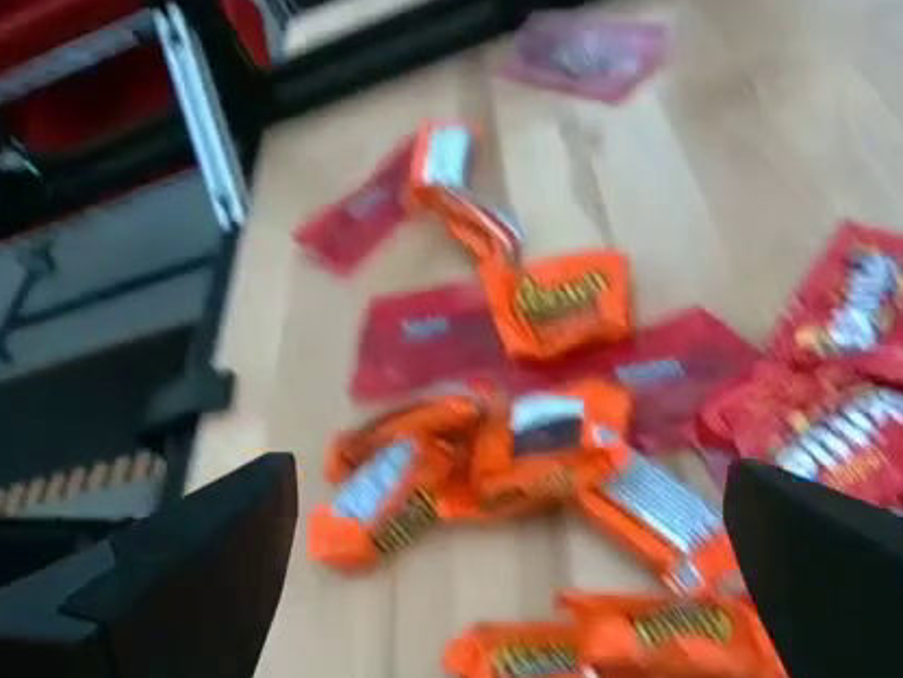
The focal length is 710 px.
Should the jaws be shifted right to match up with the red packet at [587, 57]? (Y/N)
Y

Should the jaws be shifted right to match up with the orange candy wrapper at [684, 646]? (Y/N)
Y

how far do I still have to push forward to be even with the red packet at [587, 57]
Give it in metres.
0.400 m forward.

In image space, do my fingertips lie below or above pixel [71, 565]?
The fingertips appear above pixel [71, 565] in the image.

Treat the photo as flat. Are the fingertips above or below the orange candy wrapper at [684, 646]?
In the photo, the fingertips are above the orange candy wrapper at [684, 646].

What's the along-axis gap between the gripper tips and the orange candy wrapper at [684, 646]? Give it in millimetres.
Around 65 mm to go.

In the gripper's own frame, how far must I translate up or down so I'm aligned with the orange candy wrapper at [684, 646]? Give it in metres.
You'd move 0.094 m down.

